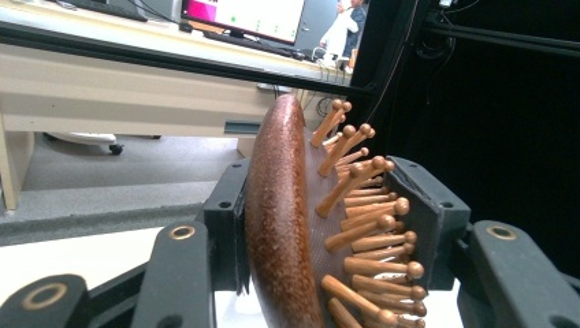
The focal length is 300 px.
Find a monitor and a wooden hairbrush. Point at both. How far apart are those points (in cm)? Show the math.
Monitor: pixel (263, 18), depth ≈ 152.1 cm
Wooden hairbrush: pixel (331, 245), depth ≈ 8.5 cm
Difference in the image plane ≈ 78.8 cm
Depth difference = 152.1 − 8.5 = 143.6 cm
Total distance = √(difference in the image plane² + depth difference²) = √(78.8² + 143.6²) = 163.8 cm
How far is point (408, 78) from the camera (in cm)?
129.6
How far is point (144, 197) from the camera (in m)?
1.35
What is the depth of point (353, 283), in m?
0.08
